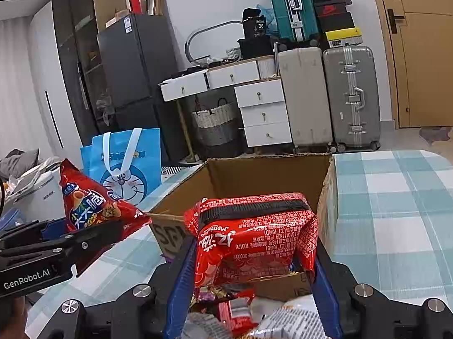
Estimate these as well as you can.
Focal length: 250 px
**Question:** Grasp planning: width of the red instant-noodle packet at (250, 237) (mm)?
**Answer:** 51 millimeters

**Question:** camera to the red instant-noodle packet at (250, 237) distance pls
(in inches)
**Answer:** 4.0 inches

